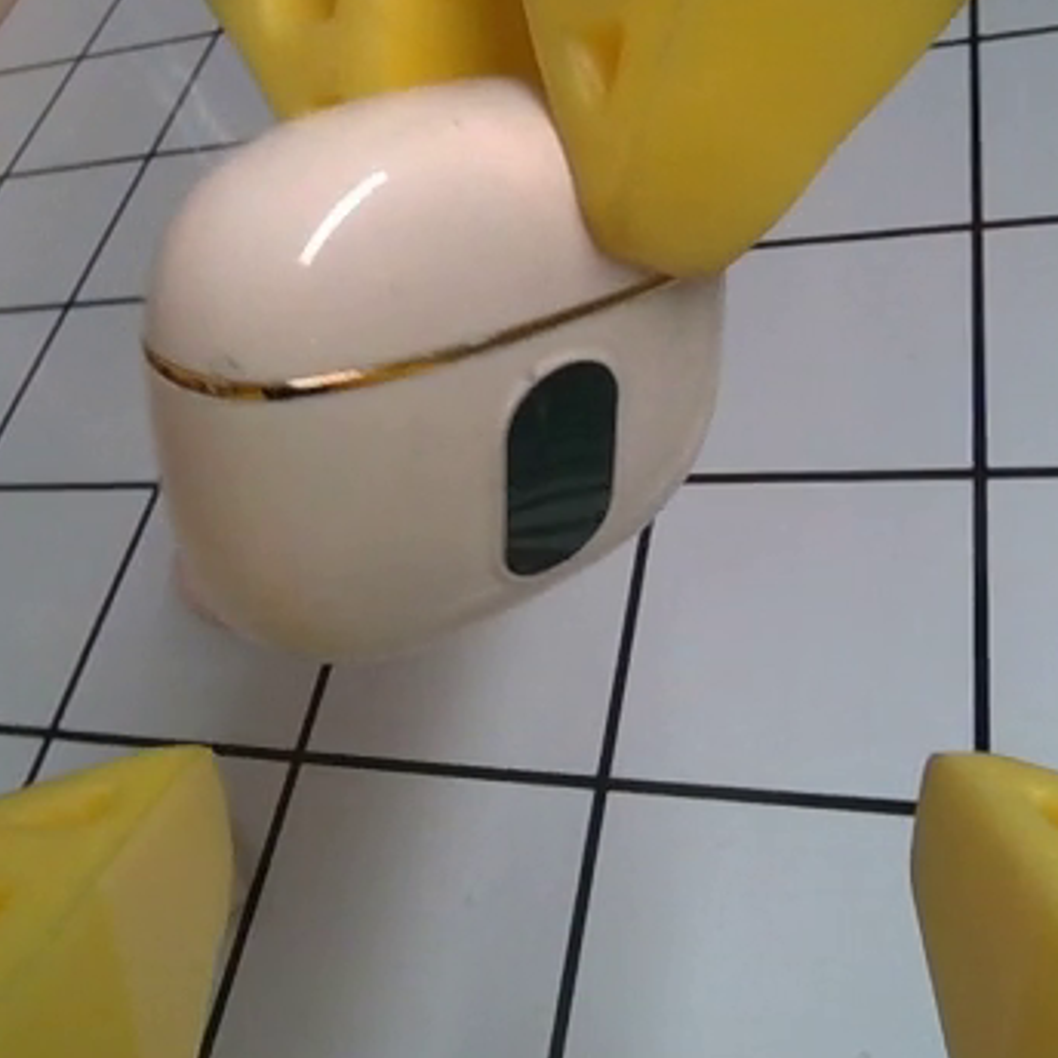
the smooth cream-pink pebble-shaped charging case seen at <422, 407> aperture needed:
0.048 meters
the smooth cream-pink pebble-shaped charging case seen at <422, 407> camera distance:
0.087 meters
